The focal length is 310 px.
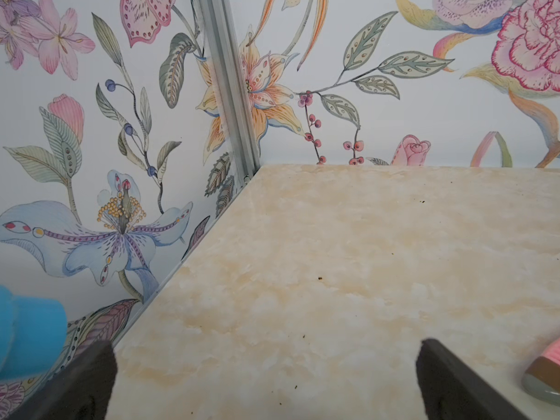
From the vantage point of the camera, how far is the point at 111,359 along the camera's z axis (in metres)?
0.096

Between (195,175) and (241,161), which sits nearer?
(195,175)

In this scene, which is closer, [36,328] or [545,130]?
[36,328]

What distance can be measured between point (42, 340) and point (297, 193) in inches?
14.52

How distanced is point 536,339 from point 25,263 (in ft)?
1.348

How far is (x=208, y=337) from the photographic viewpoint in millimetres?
279

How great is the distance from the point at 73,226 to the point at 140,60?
7.53 inches

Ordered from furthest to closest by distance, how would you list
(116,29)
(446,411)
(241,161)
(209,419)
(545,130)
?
1. (241,161)
2. (545,130)
3. (116,29)
4. (209,419)
5. (446,411)

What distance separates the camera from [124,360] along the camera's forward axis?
0.898 ft

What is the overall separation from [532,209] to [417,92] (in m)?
0.193

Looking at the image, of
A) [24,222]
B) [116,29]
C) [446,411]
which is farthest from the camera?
[116,29]

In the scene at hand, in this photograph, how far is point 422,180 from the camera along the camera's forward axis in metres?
0.427

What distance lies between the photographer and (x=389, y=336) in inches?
10.09

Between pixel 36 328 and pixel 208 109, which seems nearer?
pixel 36 328

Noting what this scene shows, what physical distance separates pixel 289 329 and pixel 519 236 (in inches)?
9.63

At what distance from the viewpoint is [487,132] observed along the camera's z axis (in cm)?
43.1

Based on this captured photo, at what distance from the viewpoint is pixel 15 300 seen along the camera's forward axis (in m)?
0.103

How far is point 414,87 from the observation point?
0.430 meters

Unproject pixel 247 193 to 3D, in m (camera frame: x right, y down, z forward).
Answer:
(-0.050, -0.025, 0.472)

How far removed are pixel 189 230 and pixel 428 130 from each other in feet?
1.237

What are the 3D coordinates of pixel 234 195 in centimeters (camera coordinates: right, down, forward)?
(-8.7, -2.7, 57.6)

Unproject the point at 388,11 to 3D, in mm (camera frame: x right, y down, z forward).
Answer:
(140, -242, 391)

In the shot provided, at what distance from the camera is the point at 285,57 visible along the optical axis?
0.465 m
